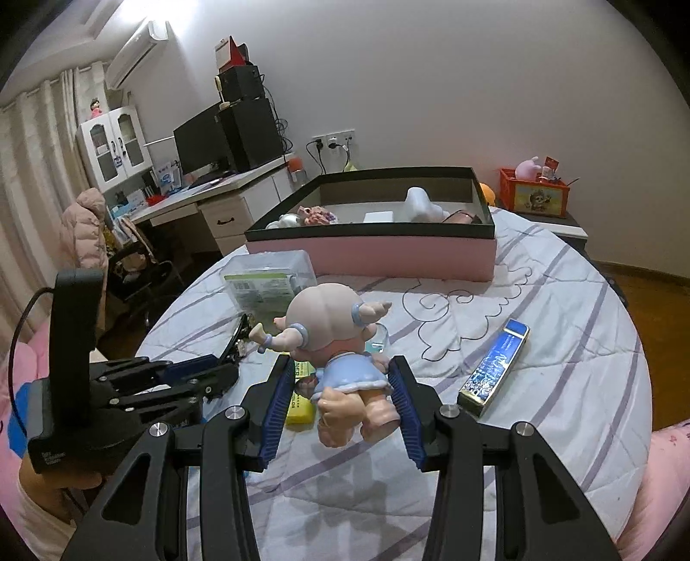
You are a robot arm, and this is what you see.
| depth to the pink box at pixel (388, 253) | 246 mm |
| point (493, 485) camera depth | 96 mm |
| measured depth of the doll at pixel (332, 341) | 112 mm |
